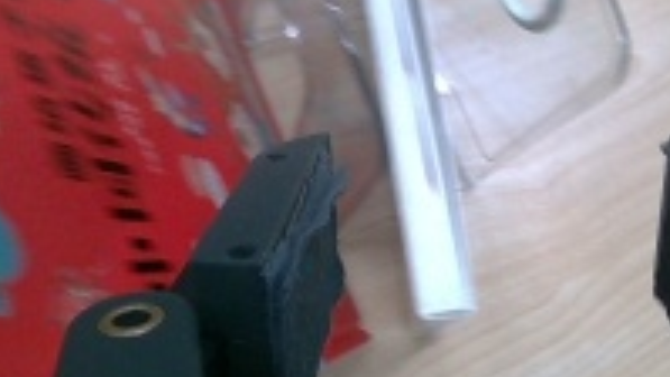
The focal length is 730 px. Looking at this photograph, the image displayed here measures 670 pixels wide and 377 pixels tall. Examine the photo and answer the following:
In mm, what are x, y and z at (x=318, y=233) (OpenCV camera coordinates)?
(-2, 6, 92)

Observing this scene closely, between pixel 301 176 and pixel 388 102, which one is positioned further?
pixel 388 102

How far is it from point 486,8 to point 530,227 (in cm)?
12.1

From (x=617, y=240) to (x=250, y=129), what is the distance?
19.3 cm

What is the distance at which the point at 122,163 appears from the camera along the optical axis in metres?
0.212

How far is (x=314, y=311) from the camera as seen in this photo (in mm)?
91

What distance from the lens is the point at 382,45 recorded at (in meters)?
0.220

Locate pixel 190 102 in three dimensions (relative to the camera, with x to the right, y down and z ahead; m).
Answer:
(-0.051, -0.031, 0.271)

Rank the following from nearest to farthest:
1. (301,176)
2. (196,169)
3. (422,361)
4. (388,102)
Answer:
1. (301,176)
2. (388,102)
3. (196,169)
4. (422,361)

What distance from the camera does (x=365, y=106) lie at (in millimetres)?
223

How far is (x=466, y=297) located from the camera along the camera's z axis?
20.2 centimetres

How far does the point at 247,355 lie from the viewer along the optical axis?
79 mm

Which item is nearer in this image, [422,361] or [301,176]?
[301,176]

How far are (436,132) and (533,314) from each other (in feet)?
0.539

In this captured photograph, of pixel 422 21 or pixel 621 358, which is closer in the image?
pixel 422 21

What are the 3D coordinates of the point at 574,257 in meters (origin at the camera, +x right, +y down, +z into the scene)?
(0.120, 0.035, 0.355)

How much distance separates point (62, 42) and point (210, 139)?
7.0 cm

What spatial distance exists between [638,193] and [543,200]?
0.056 metres

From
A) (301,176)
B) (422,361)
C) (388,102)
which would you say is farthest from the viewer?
(422,361)

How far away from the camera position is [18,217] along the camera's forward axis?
0.540ft

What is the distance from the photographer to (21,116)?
181mm

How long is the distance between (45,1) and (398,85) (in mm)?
102

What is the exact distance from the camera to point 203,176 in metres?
0.252
